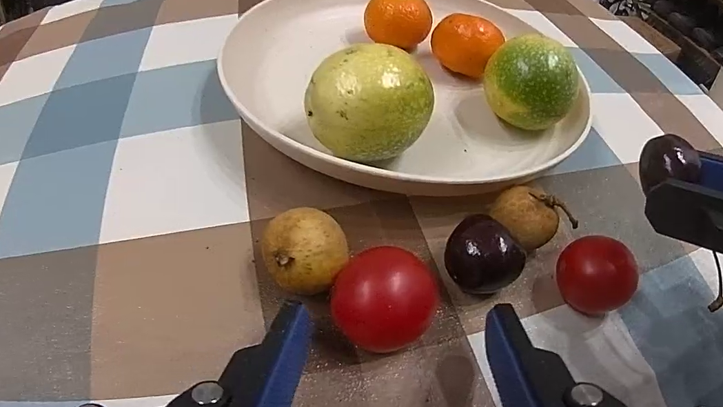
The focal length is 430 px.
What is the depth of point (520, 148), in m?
0.202
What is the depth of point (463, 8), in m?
0.272
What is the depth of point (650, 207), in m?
0.121
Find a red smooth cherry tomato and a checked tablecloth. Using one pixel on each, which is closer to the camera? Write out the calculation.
Red smooth cherry tomato: pixel (384, 299), depth ~ 11.5 cm
Checked tablecloth: pixel (64, 183), depth ~ 15.4 cm
Depths: 11.5 < 15.4
Closer: red smooth cherry tomato
